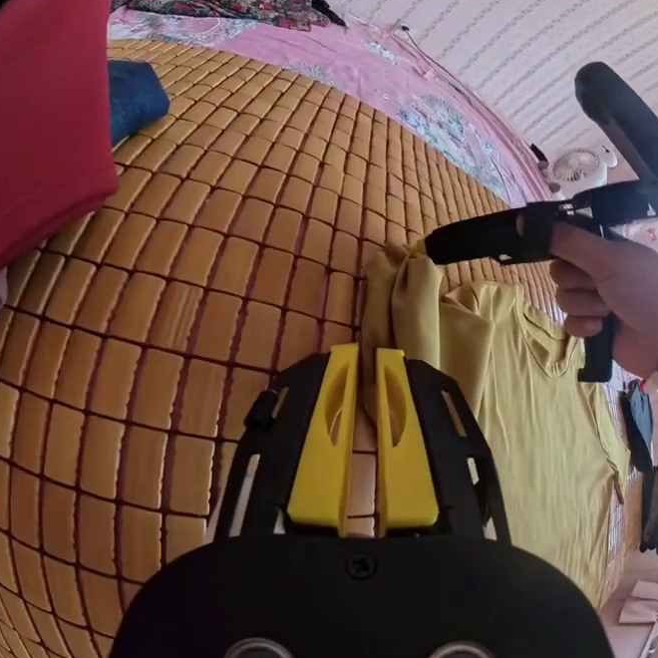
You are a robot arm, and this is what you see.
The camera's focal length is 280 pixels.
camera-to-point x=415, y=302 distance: 17.2 centimetres.
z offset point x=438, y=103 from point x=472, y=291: 29.2 centimetres.
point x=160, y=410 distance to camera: 12.6 centimetres.
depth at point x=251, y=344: 15.8 centimetres.
